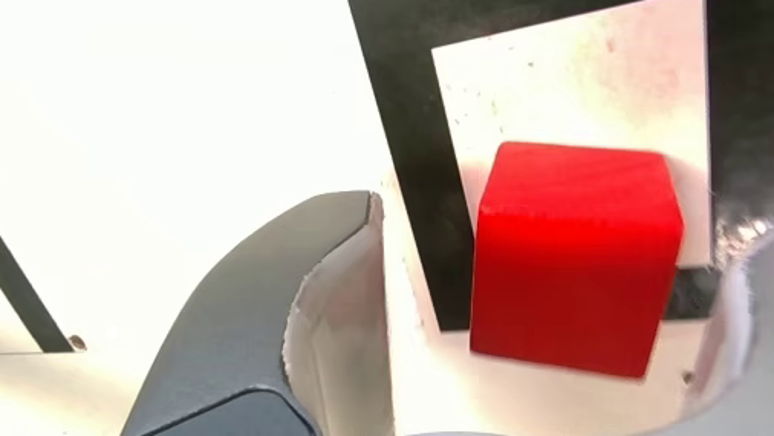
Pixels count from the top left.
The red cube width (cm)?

Just about 3.9 cm.

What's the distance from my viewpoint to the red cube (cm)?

Around 12.1 cm.

